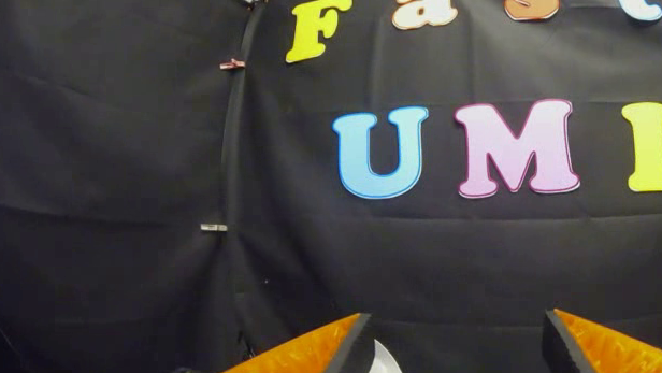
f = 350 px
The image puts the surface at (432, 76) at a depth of 103.6cm.
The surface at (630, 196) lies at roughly 69.6cm from the camera.
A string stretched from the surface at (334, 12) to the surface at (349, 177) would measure 80.1cm.
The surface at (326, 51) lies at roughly 125.6cm from the camera.
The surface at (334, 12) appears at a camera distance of 129.2cm.
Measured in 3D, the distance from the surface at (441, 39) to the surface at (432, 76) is 17.2cm.
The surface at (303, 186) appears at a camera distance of 116.3cm.
